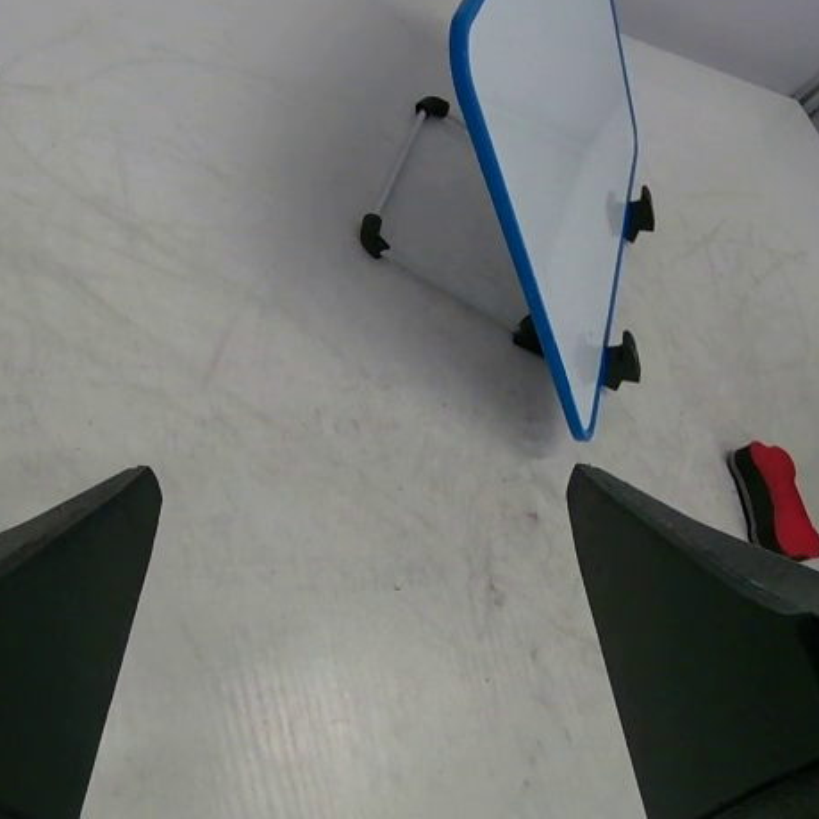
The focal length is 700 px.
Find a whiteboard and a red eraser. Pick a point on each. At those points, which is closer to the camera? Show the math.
Whiteboard: pixel (534, 34), depth ≈ 29.7 cm
Red eraser: pixel (780, 525), depth ≈ 40.3 cm
Depths: 29.7 < 40.3
Answer: whiteboard
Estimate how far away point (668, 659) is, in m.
0.102
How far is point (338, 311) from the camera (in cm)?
35.0
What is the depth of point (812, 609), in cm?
7.5
